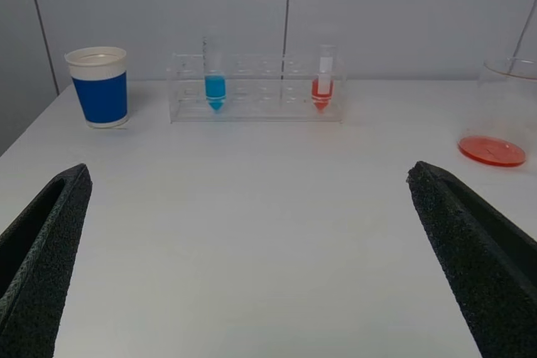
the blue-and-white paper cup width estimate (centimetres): 6.5
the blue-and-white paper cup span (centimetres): 11.1
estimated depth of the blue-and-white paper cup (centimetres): 49.8
